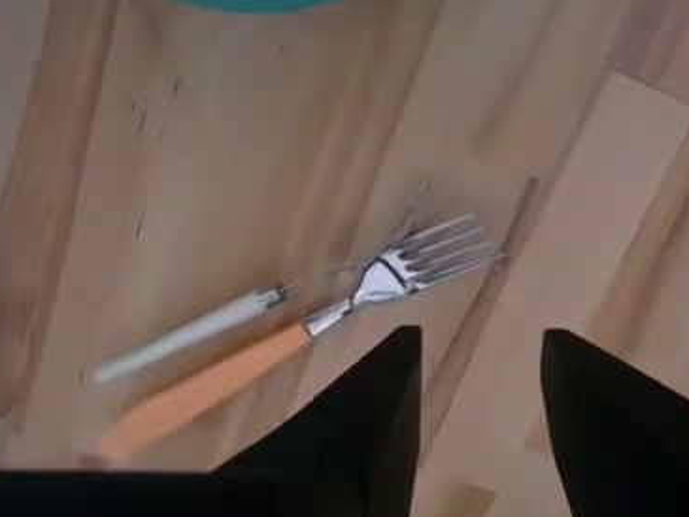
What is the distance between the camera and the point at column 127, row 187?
About 26.6 centimetres.
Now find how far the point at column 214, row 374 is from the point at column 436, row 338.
About 10.3 centimetres.
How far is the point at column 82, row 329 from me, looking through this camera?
About 29.0 centimetres.
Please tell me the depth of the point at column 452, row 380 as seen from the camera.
About 28.1 centimetres.
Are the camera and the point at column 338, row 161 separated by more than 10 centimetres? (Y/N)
Y.
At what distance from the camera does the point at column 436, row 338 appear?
About 27.5 centimetres.
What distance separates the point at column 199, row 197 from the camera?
About 26.4 centimetres.
